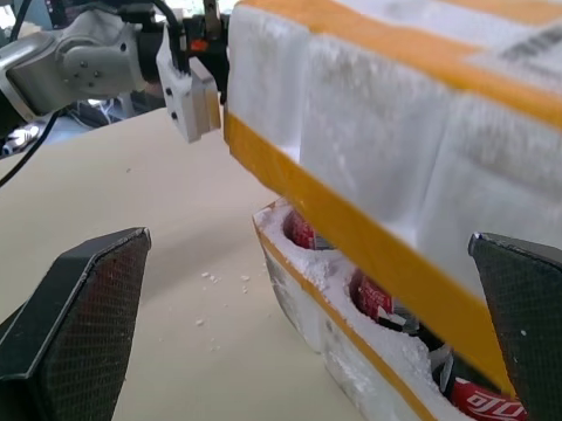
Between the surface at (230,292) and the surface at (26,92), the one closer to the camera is the surface at (26,92).
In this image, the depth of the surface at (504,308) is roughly 0.093 m.
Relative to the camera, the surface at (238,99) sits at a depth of 0.287 m.
